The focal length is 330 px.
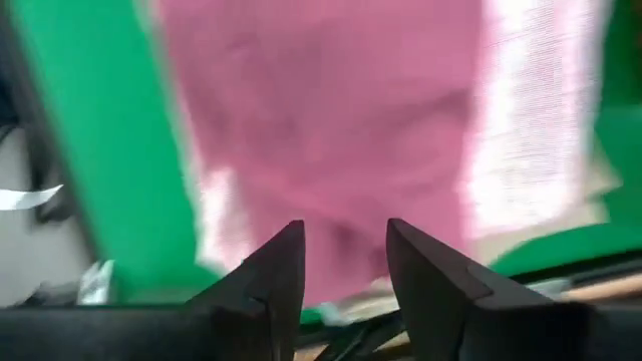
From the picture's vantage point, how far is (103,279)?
12.03 inches

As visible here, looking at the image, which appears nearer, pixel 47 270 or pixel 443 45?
pixel 443 45

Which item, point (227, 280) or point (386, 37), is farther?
point (386, 37)

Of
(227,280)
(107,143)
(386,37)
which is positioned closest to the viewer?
(227,280)

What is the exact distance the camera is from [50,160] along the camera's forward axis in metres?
0.287

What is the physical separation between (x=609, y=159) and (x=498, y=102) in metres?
0.256

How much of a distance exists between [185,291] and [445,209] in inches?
10.42

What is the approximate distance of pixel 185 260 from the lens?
1.048 feet

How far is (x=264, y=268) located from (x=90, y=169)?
29.7 centimetres

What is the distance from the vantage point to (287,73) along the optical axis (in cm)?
17.4

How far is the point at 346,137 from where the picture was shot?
0.586 feet

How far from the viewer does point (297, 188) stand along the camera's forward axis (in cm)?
18.5

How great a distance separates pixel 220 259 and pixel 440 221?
131mm

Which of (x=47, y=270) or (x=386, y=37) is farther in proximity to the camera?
(x=47, y=270)

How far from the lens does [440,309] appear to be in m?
0.075

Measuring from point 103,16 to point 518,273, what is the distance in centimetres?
46.6

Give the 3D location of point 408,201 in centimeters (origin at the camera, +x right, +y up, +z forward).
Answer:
(5.2, -1.2, 19.1)

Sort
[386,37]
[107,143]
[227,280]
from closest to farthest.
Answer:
[227,280] → [386,37] → [107,143]

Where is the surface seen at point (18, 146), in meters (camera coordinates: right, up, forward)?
(-0.264, 0.029, 0.283)

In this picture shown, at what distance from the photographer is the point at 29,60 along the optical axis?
0.876 ft

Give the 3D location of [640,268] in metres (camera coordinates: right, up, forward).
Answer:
(0.348, -0.095, 0.351)

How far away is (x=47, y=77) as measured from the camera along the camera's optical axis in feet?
0.889

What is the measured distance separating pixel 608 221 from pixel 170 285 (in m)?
0.465
